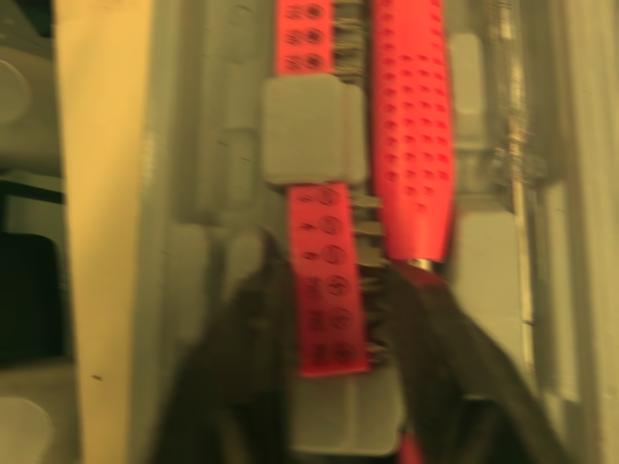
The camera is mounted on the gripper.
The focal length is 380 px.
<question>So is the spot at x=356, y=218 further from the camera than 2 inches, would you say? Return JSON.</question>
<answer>{"estimate": true}</answer>
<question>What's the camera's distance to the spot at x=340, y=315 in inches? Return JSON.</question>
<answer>{"estimate_in": 3.7}</answer>
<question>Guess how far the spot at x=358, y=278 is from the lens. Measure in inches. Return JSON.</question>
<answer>{"estimate_in": 3.8}</answer>
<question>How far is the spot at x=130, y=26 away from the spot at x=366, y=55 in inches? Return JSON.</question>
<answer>{"estimate_in": 3.2}</answer>
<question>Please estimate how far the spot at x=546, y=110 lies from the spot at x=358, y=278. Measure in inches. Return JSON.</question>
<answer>{"estimate_in": 2.8}</answer>
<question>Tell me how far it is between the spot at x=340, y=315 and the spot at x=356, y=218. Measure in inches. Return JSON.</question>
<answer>{"estimate_in": 1.1}</answer>
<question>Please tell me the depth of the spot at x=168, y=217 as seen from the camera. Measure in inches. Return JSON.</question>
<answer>{"estimate_in": 4.1}</answer>
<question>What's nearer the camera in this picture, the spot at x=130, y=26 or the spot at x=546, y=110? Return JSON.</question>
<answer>{"estimate": "spot at x=546, y=110"}</answer>
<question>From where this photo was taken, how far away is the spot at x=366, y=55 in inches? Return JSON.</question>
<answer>{"estimate_in": 4.5}</answer>
